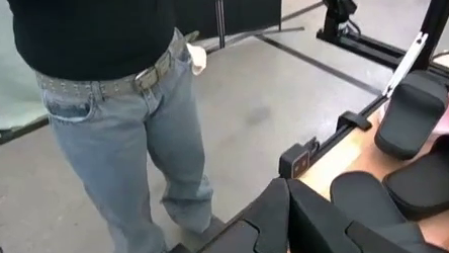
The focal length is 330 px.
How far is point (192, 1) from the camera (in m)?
2.227
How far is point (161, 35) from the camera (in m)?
0.678
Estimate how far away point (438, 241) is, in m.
0.459
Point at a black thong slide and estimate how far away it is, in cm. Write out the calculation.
Position in the image: (417, 107)
Edge pixels: (388, 102), (432, 129)
Size in pixels = √((432 - 388)² + (129 - 102)²) = 52 px
Actual size ≈ 8.7 cm
Distance = focal length × actual size / size in pixels = 330 × 8.7 / 52 = 55.2 cm
